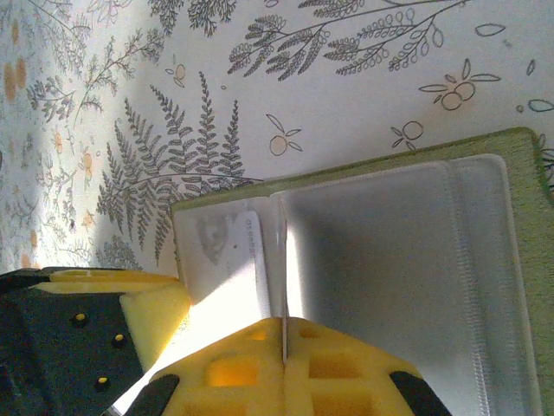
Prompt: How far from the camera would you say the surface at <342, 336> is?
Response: 7.8 centimetres from the camera.

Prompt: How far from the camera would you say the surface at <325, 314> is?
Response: 12.5 centimetres from the camera.

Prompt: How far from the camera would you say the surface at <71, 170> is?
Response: 26.8 centimetres from the camera.

